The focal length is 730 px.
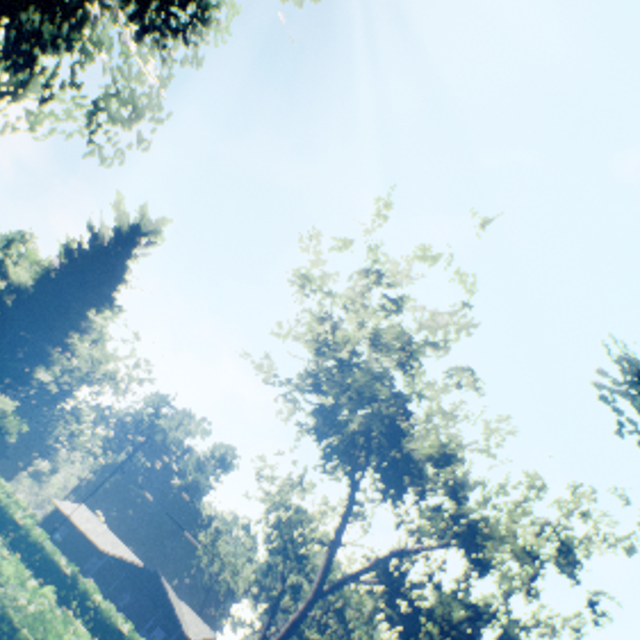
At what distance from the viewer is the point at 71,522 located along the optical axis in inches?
2825

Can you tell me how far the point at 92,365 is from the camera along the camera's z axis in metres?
69.6

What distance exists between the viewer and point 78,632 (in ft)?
49.5

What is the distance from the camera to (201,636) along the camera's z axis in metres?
67.2

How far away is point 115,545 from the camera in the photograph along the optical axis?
240ft

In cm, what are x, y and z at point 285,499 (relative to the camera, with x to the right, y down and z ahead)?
(-336, 1606, 6324)

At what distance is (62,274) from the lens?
38864mm

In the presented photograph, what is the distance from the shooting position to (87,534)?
70245 mm

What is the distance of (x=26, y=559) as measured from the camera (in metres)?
40.5

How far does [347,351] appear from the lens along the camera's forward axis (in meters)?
34.3
